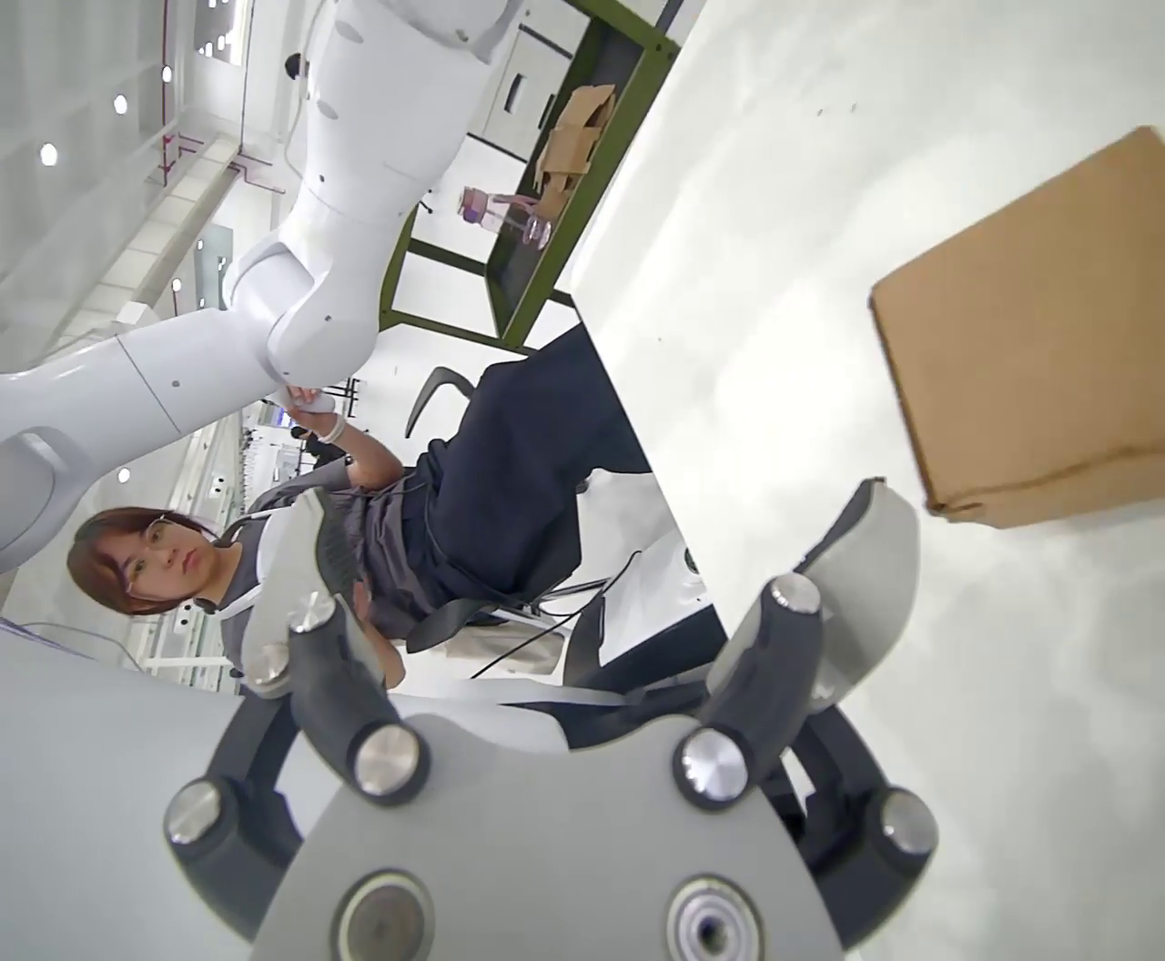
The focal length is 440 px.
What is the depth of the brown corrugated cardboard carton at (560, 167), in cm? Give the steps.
Real size ≈ 26.0 cm
Edge pixels: (539, 214), (599, 86)
Size in the image = √((599 - 539)² + (214 - 86)²) = 141 px
Depth = focal length × real size / size in the image = 440 × 26.0 / 141 = 81.1 cm
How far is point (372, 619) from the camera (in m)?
0.838
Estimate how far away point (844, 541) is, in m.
0.079
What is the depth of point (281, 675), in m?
0.075
